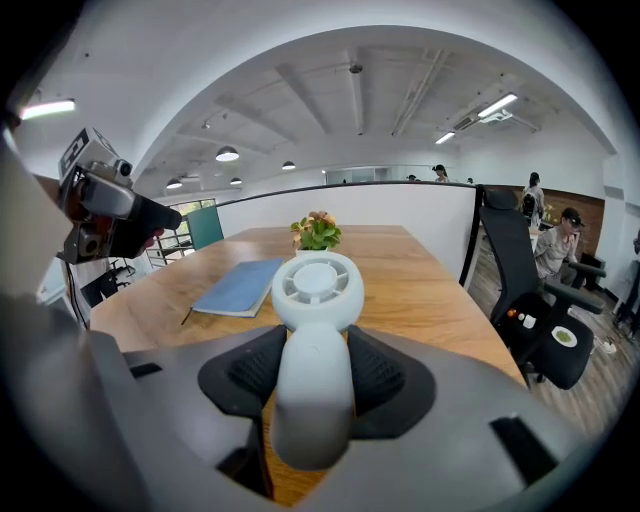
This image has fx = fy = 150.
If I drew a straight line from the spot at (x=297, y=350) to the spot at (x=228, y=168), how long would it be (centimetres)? Around 794.2 cm.
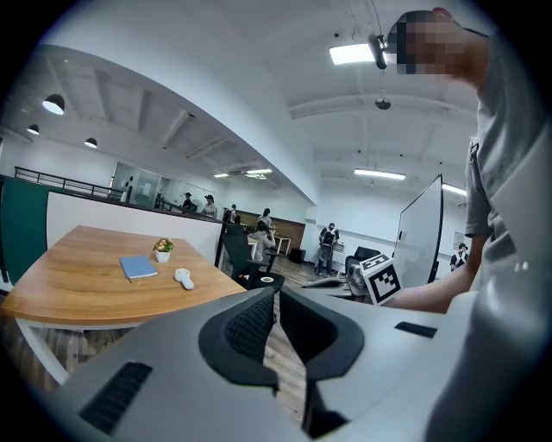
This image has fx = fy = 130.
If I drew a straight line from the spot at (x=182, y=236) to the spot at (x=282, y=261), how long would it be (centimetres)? Around 344.3 cm.
